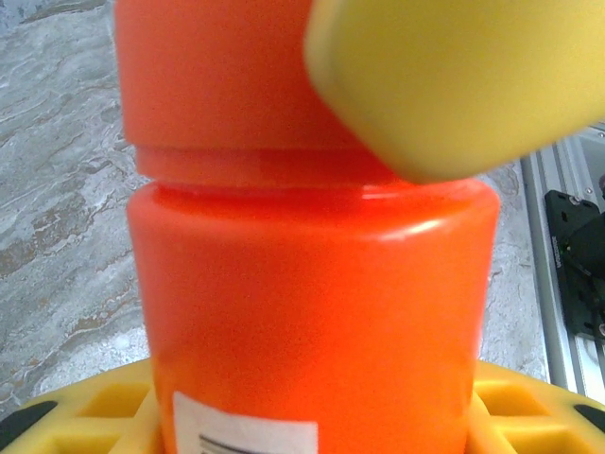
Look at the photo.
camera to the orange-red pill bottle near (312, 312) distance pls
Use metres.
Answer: 0.047
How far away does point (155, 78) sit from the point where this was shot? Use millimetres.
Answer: 49
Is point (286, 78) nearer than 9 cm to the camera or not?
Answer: yes
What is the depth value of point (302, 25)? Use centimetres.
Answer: 4.1
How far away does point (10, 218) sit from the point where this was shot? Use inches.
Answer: 13.2
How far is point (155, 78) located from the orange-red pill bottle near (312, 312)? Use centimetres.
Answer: 3.7
